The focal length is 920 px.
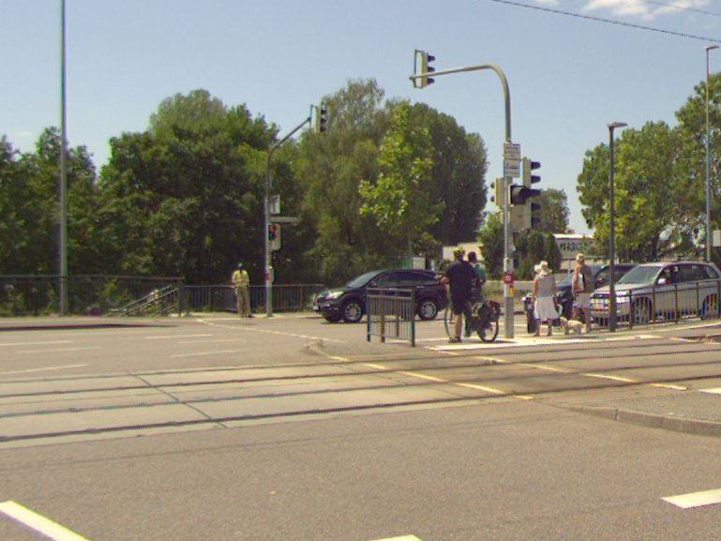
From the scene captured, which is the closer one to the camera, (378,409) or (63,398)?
(378,409)

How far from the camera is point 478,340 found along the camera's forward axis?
52.3ft

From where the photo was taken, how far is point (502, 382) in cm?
1027

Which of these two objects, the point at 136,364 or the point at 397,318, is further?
the point at 397,318

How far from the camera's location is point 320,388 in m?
10.1

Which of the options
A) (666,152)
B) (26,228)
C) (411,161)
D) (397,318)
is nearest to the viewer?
(397,318)

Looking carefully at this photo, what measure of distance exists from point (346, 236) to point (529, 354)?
181ft

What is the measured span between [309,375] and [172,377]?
63.7 inches

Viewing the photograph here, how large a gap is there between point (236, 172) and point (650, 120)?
32648 mm

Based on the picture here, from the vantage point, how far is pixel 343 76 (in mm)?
66949

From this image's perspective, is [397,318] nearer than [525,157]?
Yes

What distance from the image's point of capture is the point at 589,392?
9.16 m

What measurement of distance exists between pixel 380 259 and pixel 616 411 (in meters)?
55.5

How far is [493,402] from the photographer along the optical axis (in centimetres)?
882

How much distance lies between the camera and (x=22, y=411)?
9274 mm

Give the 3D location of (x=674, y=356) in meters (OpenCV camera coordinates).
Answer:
(4.36, 1.17, 12.35)

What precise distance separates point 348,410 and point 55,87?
27272mm

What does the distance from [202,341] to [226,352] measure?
2.96 meters

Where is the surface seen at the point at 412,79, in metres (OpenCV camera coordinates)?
(1.29, -4.52, 22.88)

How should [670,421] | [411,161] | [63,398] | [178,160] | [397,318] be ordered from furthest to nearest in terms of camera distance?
1. [178,160]
2. [411,161]
3. [397,318]
4. [63,398]
5. [670,421]

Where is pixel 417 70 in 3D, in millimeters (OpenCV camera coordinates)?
(1445, -4709, 22847)

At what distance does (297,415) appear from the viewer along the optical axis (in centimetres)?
855

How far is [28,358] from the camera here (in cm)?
1493
